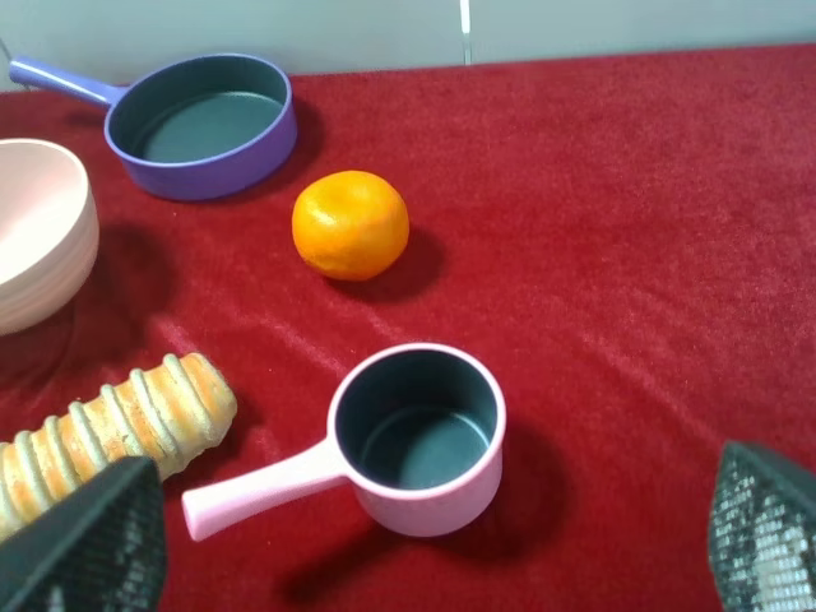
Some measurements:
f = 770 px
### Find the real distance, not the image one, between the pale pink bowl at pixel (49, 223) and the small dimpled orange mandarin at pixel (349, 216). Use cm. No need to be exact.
23 centimetres

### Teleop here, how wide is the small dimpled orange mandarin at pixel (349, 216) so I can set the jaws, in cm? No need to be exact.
7 centimetres

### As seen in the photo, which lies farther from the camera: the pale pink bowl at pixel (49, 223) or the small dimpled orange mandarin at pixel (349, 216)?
the pale pink bowl

